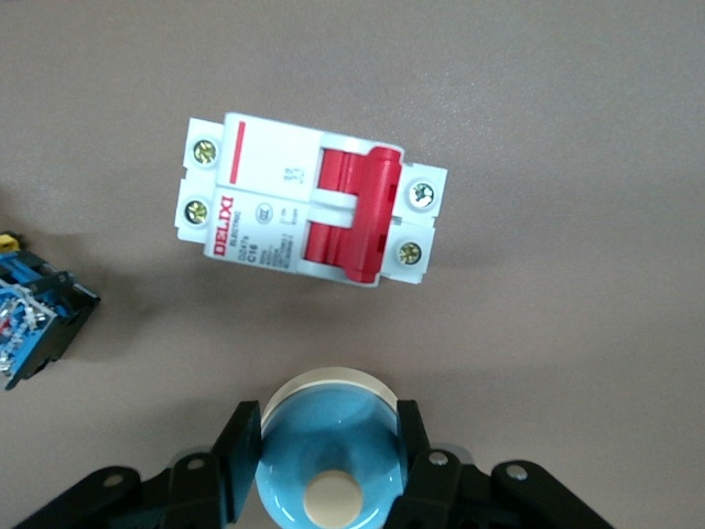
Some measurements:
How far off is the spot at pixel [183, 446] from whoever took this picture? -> 17.8 centimetres.
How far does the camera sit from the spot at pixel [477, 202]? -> 16.8 centimetres.
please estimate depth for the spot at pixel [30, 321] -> 14.2 centimetres.
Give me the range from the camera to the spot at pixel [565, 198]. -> 16.9 centimetres.
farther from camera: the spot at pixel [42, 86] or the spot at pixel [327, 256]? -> The spot at pixel [42, 86].
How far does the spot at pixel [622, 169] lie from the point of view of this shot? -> 16.8 centimetres.
